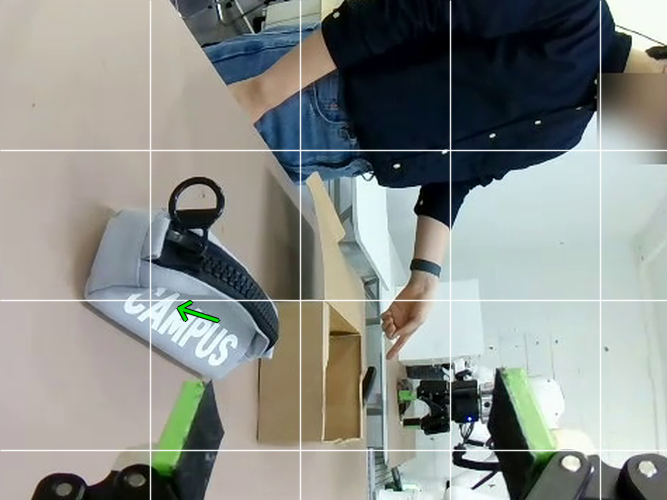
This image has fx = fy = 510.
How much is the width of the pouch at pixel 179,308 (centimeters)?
Around 10.8cm.

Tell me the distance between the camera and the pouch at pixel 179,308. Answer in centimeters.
Around 40.3cm.

